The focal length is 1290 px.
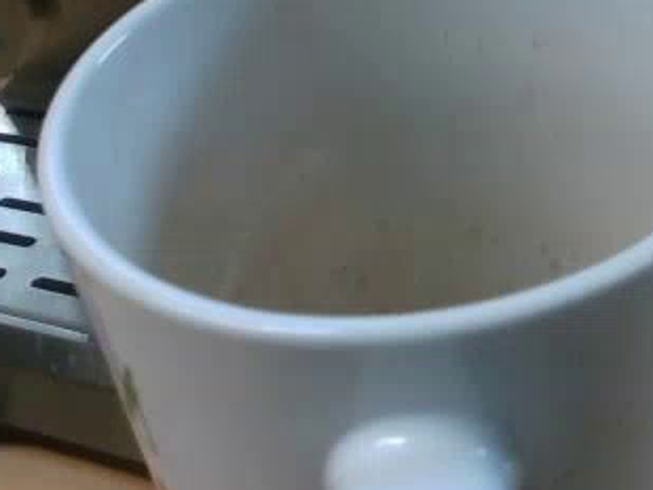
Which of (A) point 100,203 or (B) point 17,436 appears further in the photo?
(B) point 17,436

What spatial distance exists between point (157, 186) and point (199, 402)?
42mm

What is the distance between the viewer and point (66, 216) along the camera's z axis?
149 mm

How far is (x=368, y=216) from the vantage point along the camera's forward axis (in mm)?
202

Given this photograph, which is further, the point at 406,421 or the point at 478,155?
the point at 478,155

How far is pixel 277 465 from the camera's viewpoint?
140 millimetres

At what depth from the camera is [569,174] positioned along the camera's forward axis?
0.19 m

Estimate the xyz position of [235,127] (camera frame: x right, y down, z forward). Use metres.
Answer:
(-0.013, -0.017, 0.185)

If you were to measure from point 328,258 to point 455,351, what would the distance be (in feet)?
0.26

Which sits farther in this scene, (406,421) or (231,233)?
(231,233)

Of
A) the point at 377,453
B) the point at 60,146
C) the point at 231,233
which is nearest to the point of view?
the point at 377,453

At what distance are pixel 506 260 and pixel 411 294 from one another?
17mm

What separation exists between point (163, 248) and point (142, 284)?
3.7 cm

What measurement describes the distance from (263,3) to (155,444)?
0.06 m

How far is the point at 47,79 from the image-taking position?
0.49 metres

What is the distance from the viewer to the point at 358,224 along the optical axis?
0.20 metres

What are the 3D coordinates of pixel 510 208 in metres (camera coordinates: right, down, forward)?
(0.028, -0.006, 0.197)

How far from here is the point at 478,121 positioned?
0.629 ft

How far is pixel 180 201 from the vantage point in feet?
0.59

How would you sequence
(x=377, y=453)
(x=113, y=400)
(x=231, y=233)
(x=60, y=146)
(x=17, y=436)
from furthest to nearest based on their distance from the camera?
(x=17, y=436) → (x=113, y=400) → (x=231, y=233) → (x=60, y=146) → (x=377, y=453)

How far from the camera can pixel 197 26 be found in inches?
6.94

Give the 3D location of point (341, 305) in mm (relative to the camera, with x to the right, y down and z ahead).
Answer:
(2, 10, 206)

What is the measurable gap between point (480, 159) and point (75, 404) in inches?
9.32
